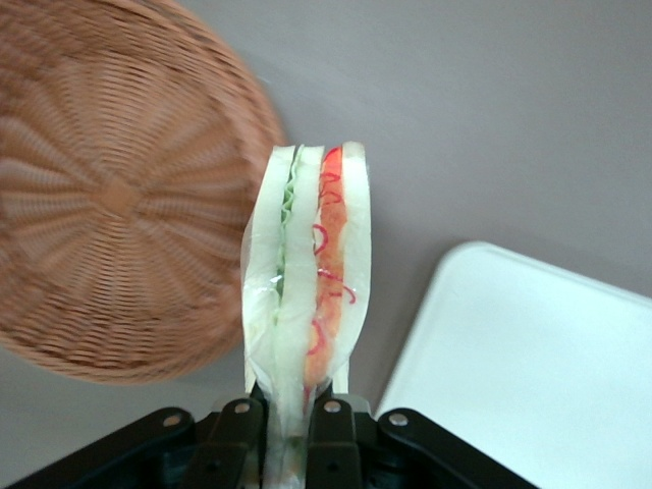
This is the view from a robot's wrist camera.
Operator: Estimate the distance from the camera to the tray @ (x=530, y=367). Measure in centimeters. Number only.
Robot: 36.0
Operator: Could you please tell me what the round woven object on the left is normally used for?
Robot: It is normally used for holding or serving items such as bread or fruit.
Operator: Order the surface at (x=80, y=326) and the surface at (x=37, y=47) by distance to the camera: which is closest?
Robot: surface at (x=37, y=47)
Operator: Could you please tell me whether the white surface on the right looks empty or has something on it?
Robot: The part of the white surface that can be seen looks empty.
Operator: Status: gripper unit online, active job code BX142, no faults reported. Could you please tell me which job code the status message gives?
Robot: The active job code is BX142.
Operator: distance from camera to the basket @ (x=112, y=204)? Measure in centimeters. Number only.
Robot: 32.6
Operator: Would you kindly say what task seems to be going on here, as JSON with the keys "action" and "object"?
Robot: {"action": "picking up or moving", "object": "wrapped sandwich"}
